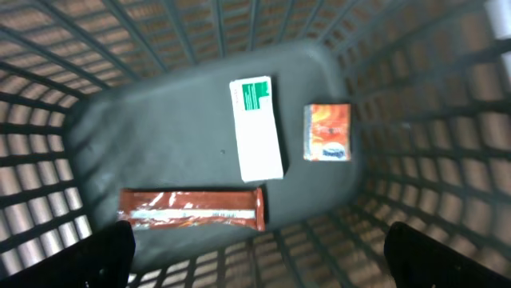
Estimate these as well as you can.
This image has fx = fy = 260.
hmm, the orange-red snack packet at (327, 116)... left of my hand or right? Right.
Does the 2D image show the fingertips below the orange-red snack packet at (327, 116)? Yep.
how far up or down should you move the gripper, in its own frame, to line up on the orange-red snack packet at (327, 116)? Down 39 mm.
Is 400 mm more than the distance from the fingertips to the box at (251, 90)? Yep.
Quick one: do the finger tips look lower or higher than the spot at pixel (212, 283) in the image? Higher.
